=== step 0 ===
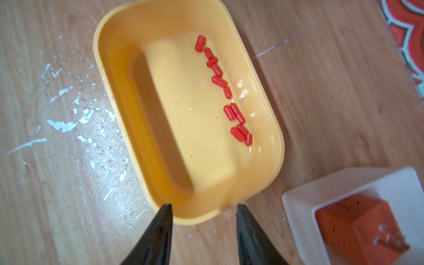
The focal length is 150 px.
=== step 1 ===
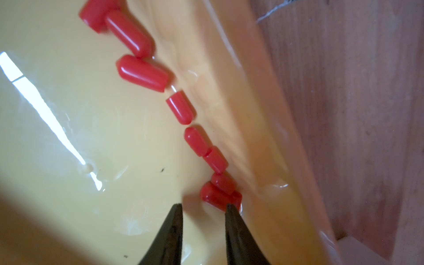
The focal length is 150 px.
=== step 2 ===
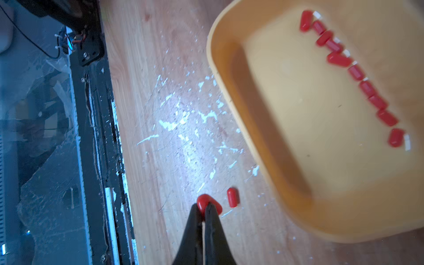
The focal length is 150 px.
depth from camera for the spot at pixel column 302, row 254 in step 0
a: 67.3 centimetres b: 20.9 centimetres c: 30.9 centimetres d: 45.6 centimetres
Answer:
b
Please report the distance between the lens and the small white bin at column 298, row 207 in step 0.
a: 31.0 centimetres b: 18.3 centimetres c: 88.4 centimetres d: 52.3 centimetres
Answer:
b
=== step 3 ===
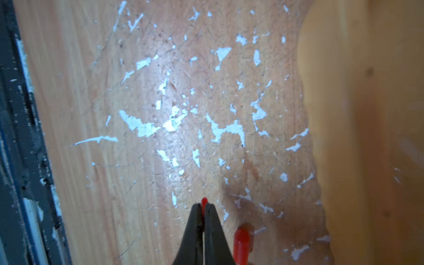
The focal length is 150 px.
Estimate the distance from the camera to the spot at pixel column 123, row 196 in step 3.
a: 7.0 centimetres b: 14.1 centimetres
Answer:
b
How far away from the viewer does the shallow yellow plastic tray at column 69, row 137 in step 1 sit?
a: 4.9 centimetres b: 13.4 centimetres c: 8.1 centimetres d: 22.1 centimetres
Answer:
c
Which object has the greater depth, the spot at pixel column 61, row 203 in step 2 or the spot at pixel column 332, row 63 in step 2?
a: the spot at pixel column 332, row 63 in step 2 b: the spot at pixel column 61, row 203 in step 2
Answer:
b
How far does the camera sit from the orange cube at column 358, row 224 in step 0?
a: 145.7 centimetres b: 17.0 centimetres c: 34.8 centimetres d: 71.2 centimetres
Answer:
b
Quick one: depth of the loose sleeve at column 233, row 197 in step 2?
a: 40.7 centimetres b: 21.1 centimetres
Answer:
b
